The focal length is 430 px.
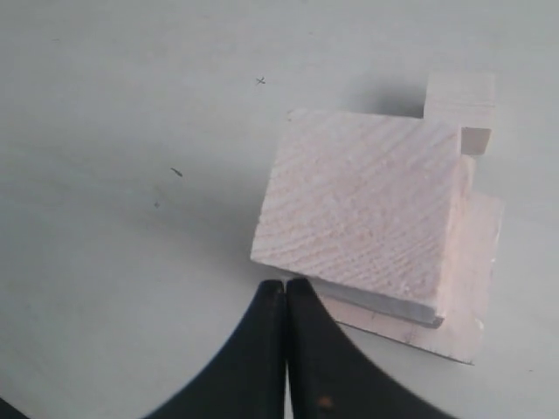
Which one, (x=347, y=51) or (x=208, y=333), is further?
(x=347, y=51)

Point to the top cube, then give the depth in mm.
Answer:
(362, 214), 113 mm

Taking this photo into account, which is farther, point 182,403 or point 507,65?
point 507,65

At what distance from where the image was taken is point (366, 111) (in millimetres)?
337

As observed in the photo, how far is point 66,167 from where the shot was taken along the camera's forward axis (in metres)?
0.409

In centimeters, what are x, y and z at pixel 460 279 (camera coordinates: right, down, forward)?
(8.6, 4.1, 20.4)

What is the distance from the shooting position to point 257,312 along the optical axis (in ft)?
0.317

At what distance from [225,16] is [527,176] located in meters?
0.296

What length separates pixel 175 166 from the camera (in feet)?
1.225

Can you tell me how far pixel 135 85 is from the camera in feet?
1.376

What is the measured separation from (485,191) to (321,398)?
10.40 inches

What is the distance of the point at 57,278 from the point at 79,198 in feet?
0.237

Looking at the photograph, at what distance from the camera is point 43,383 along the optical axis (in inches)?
13.41

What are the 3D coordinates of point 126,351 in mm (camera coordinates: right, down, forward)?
(-115, 120, 329)

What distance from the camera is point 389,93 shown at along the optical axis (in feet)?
1.101

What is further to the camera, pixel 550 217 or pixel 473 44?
pixel 473 44

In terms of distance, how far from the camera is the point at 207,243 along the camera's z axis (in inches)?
13.37

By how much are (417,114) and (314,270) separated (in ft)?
0.804
